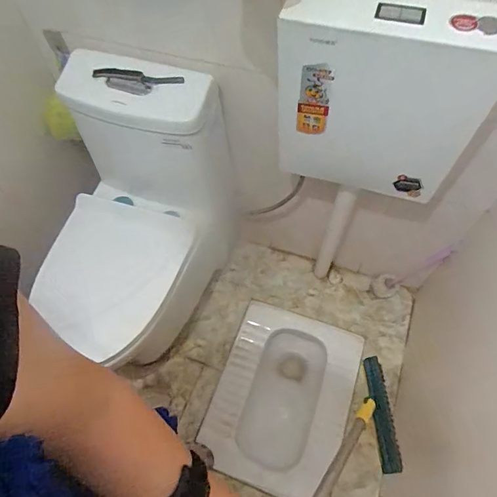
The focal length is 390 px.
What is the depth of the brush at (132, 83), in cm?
83.7
